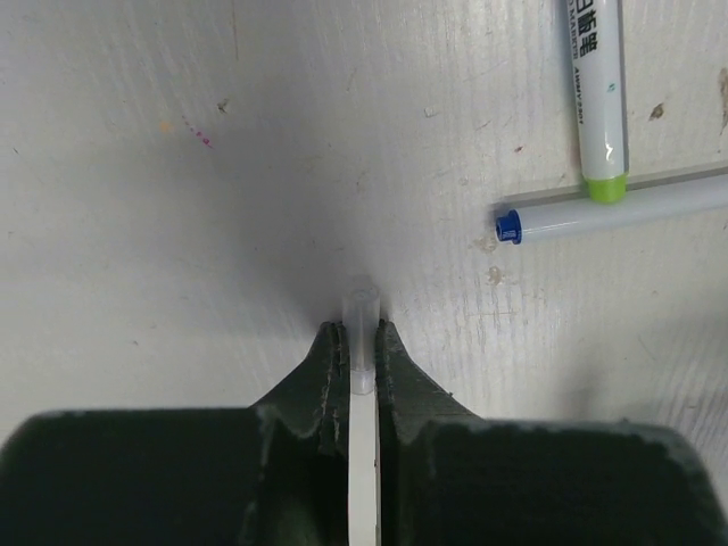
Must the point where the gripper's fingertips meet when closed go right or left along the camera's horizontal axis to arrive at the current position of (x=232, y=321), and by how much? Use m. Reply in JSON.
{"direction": "left", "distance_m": 0.044}

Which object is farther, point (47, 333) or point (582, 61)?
point (47, 333)

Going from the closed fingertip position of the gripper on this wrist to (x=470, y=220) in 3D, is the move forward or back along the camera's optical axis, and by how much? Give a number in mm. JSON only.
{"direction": "back", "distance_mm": 20}

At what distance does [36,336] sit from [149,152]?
8.4 centimetres

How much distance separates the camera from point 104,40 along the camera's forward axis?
102 mm

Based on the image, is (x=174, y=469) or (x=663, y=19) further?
(x=663, y=19)

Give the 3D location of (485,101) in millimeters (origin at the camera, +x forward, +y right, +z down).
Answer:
(111, 30, -44)

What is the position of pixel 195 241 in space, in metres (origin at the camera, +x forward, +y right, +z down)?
(0.132, -0.050, -0.011)

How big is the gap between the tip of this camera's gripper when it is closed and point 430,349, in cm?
2.5

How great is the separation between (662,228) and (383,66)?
9.5cm

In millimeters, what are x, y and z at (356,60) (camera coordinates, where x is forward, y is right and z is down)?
(105, -2, -51)

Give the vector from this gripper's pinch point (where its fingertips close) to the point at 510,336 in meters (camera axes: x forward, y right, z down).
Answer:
(0.005, 0.050, 0.002)

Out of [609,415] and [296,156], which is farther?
[609,415]

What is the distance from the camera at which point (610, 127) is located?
0.345 feet

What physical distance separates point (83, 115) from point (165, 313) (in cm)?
6.4

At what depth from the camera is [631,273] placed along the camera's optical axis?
5.53 inches

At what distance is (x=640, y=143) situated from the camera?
11.8cm

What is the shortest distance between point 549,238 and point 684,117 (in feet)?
0.146

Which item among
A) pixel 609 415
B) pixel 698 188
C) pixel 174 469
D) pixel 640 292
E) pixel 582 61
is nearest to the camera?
pixel 174 469

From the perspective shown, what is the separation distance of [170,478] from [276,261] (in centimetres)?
10.8

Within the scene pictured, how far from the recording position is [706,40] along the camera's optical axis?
0.104 m

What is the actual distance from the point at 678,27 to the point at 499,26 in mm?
42

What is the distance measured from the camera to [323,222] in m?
0.129

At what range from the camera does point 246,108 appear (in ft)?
0.364

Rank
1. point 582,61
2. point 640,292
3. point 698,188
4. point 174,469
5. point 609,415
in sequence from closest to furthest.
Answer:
point 174,469 < point 582,61 < point 698,188 < point 640,292 < point 609,415

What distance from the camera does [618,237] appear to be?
0.437 feet

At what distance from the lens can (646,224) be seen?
0.430ft
